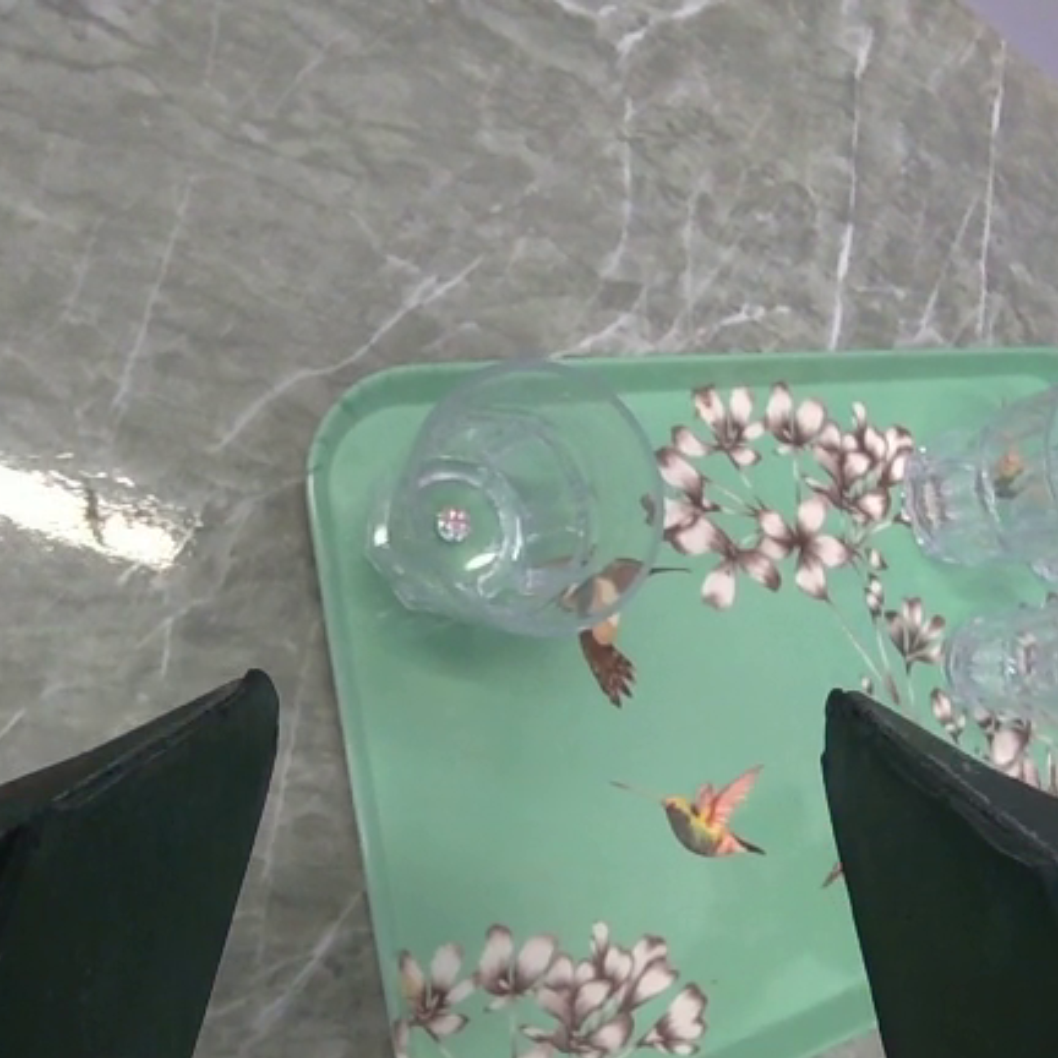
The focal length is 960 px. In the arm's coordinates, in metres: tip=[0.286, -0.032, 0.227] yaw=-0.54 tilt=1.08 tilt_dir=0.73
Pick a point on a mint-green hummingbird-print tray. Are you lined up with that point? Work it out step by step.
Mint-green hummingbird-print tray: at (591, 978)
Going straight down, the gripper lands at: (276, 703)
Gap right in the image ≈ 0.128 m
Gap up in the image ≈ -0.109 m
Image right, in the arm's axes = (cos(yaw), sin(yaw)) = (cos(-0.54), sin(-0.54)) = (0.858, -0.514)
Image up, in the arm's axes = (-sin(yaw), cos(yaw)) = (0.514, 0.858)
Move = gap right · image right + gap up · image up = 0.128 · (0.858, -0.514) + (-0.109) · (0.514, 0.858) = (0.054, -0.159) m
New position = tip + move = (0.286, -0.032) + (0.054, -0.159) = (0.340, -0.191) m
Length of the move = √(0.054² + (-0.159)²) = 0.168 m
Lined up (within 0.02 m)? 0.168 ≥ 0.02, so no
